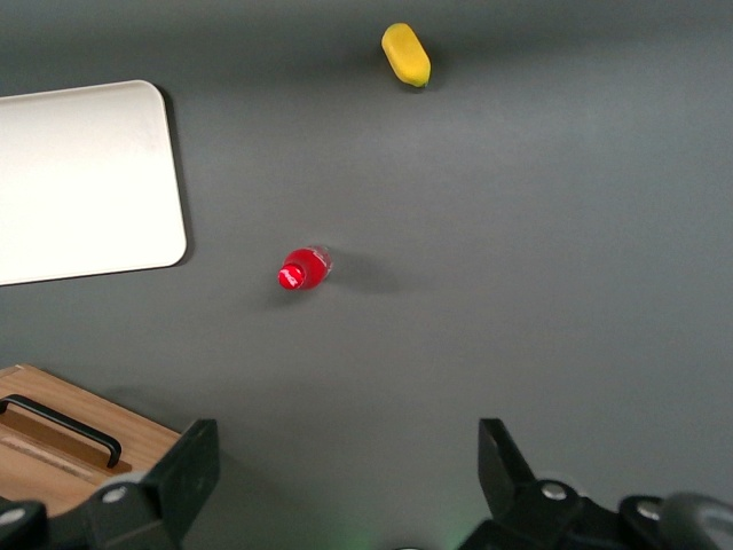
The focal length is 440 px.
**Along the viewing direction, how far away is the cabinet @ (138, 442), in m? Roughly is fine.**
It's roughly 0.63 m from the lens.

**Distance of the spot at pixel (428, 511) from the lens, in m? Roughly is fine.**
Maybe 0.71 m.

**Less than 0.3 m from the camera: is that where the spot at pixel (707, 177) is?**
nope

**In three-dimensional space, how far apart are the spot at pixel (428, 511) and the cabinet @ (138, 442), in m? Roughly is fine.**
That's roughly 0.46 m.

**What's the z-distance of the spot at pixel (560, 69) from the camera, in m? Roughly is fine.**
I'd say 0.62 m.

